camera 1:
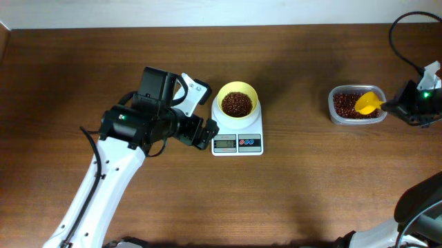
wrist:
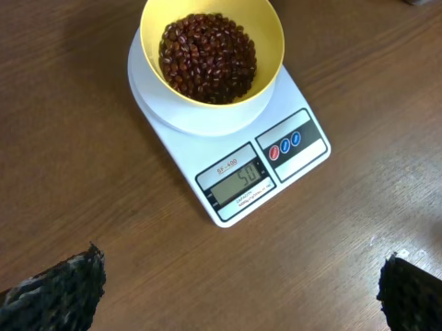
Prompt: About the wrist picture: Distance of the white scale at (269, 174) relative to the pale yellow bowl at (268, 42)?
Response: 13.1 cm

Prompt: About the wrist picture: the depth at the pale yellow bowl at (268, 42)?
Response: 27.5 cm

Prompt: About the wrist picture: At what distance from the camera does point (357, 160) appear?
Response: 34.4 cm

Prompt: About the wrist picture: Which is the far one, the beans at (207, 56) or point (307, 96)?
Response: Point (307, 96)

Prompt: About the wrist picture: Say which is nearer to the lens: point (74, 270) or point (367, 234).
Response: Point (74, 270)

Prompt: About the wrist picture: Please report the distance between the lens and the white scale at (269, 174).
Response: 31.1 cm

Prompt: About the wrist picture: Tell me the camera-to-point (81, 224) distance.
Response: 30.0 cm

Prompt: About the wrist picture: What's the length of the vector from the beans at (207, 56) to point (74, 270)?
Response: 23.7 cm

